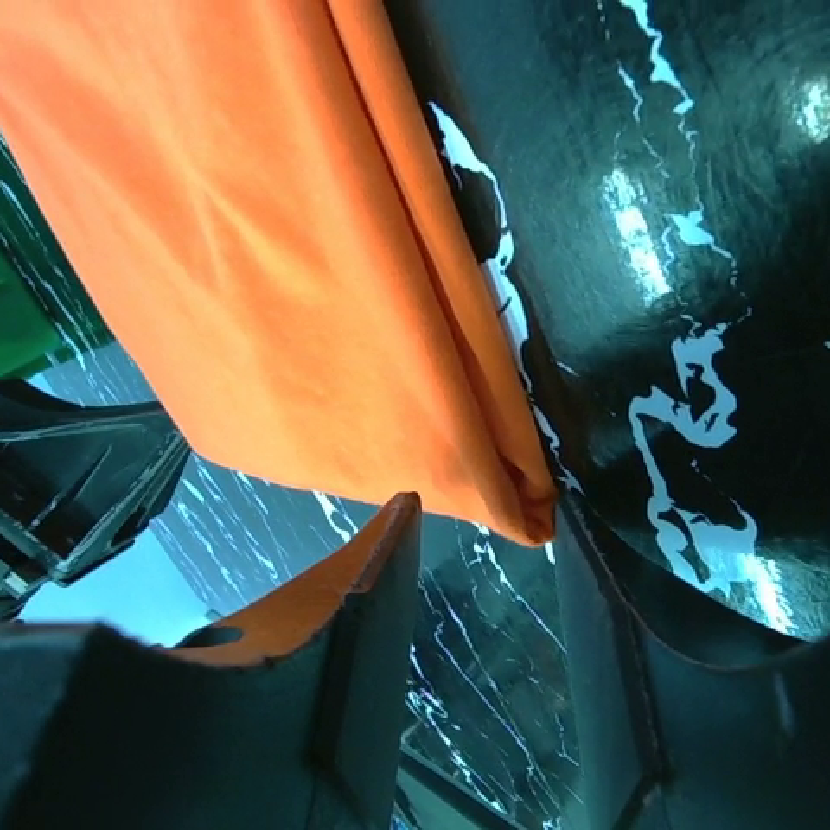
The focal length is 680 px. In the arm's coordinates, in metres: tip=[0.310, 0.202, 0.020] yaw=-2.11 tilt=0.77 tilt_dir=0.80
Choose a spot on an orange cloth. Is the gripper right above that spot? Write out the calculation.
Orange cloth: at (229, 159)
Spot straight below the gripper: (486, 510)
Offset right in the image ≈ -0.065 m
Offset up in the image ≈ 0.064 m
Image right, in the arm's axes = (cos(yaw), sin(yaw)) = (cos(-2.11), sin(-2.11)) = (-0.513, -0.858)
Image up, in the arm's axes = (-sin(yaw), cos(yaw)) = (0.858, -0.513)
Move = offset right × image right + offset up × image up = -0.065 × (-0.513, -0.858) + 0.064 × (0.858, -0.513) = (0.088, 0.023) m
New position = tip + move = (0.310, 0.202) + (0.088, 0.023) = (0.398, 0.225) m
Distance to move = √(0.088² + 0.023²) = 0.091 m
Lined up (within 0.02 m)? 0.091 ≥ 0.02, so no
